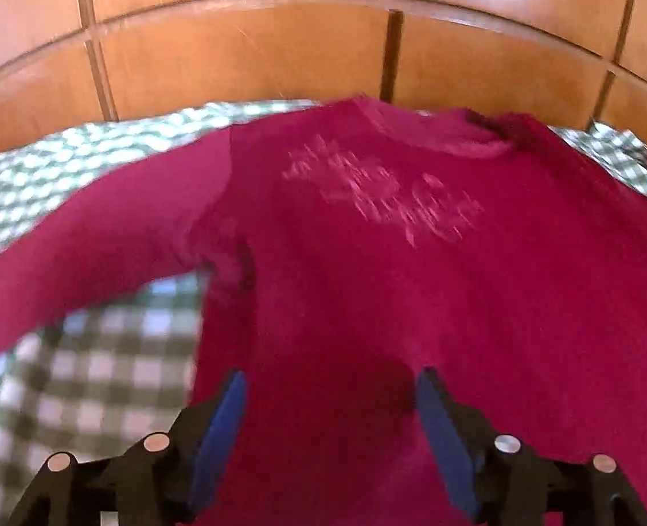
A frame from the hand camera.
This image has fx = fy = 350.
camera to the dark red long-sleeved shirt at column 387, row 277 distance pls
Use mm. 167
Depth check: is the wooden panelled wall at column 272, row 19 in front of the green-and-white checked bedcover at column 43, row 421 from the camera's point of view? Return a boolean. false
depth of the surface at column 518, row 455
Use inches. 2.5
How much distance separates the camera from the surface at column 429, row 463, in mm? 109
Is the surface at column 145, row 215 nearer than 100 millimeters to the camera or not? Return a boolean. false
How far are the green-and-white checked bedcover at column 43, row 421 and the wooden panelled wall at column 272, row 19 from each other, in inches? 17.7
